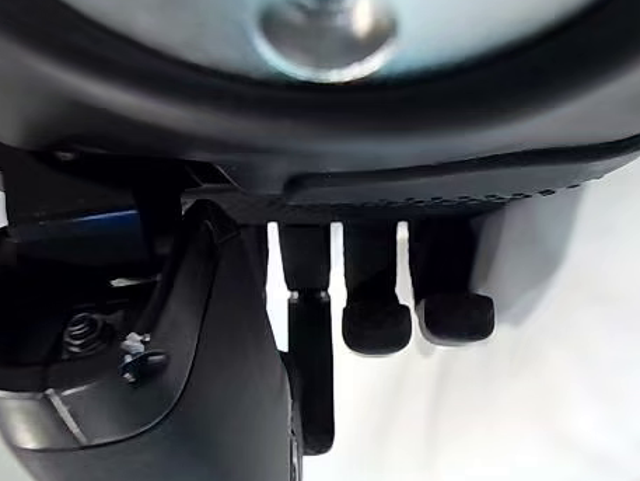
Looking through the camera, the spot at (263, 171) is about 2.4 inches away.
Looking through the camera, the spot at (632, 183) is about 4.2 inches away.
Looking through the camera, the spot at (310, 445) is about 5.5 inches away.
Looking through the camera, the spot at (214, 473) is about 2.3 inches away.
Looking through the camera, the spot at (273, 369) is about 3.0 inches away.
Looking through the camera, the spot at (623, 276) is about 4.7 inches away.
